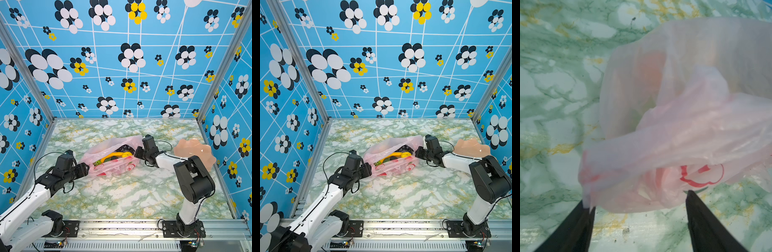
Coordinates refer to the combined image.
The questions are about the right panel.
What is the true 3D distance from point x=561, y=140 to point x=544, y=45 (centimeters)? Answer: 11.3cm
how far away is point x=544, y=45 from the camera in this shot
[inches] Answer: 6.5in
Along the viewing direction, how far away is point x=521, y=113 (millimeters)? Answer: 151mm
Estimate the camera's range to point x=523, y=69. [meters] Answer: 0.155m
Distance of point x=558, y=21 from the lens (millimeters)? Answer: 174mm
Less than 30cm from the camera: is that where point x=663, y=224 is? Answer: yes
